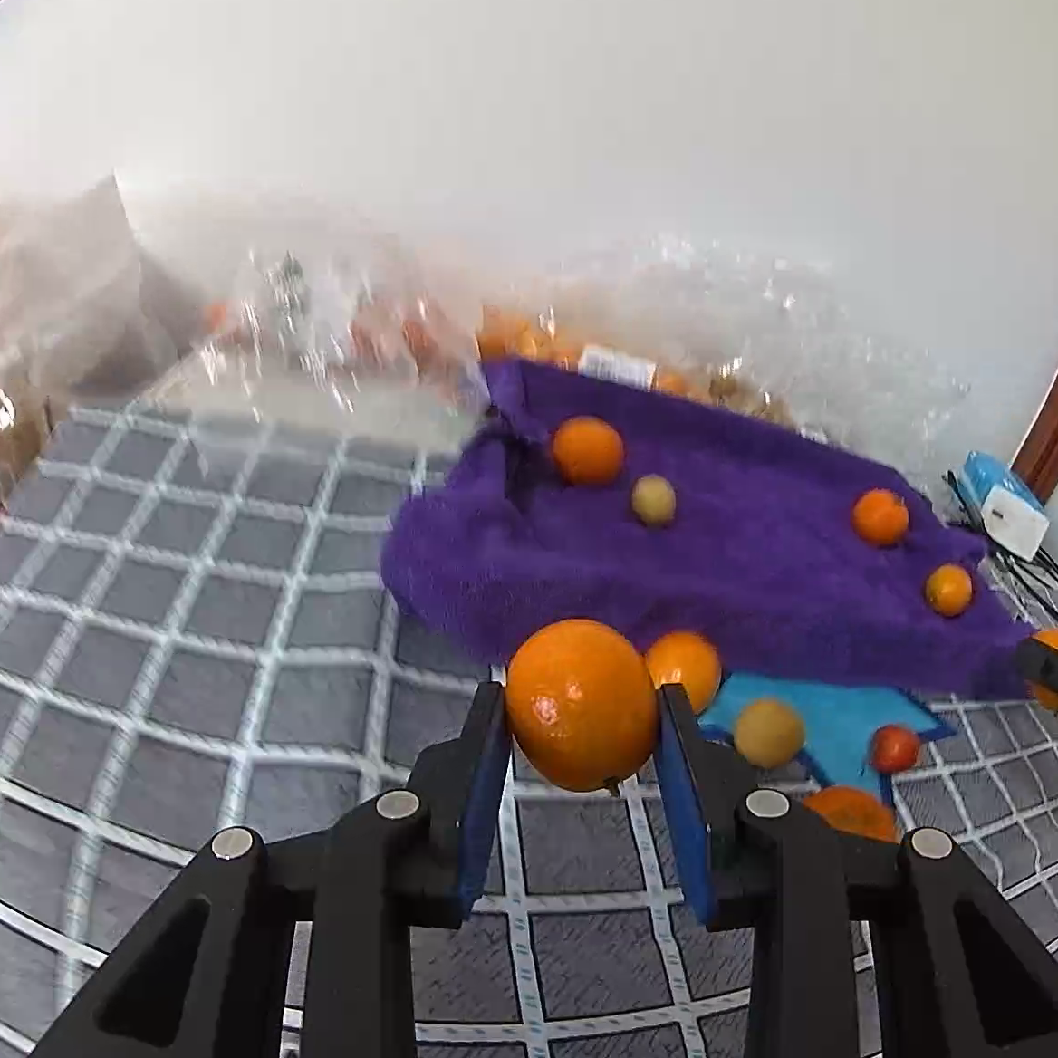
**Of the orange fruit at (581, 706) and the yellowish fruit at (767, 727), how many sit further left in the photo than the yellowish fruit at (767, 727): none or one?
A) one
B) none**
A

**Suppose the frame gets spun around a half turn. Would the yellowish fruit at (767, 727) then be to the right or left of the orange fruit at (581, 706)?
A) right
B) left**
B

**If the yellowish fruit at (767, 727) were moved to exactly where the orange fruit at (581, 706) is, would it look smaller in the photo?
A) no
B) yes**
A

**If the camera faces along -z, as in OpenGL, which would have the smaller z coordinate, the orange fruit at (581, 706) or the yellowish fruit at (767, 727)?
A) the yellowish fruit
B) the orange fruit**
A

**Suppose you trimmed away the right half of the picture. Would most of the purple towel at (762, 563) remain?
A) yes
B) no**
B

